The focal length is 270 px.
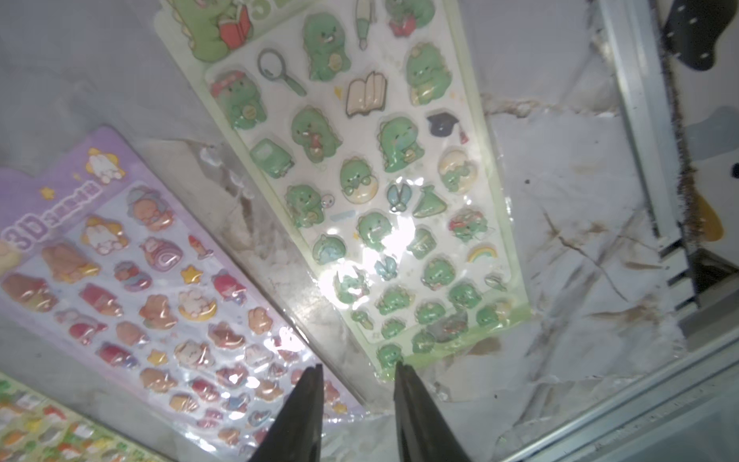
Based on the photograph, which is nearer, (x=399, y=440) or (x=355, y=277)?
(x=399, y=440)

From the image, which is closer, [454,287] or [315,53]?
[315,53]

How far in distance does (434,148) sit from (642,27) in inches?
3.55

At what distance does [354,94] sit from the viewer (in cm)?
10.1

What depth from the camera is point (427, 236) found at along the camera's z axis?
0.130 metres

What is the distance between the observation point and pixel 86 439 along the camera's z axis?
15.1 cm

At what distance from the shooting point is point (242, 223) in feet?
0.373

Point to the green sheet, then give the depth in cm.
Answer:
[377,176], 11.5 cm

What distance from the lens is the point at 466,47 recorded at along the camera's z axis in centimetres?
10.0

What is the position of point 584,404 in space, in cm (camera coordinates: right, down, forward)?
(16.3, 12.2, 21.0)

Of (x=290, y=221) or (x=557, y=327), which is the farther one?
(x=557, y=327)

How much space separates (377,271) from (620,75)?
0.129 metres

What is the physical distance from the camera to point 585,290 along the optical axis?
0.161m

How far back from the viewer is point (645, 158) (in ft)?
0.433

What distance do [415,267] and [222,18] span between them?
0.396ft

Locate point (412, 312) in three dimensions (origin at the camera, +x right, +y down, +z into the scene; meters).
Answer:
(0.023, 0.041, 0.148)

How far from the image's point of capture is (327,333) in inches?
5.73
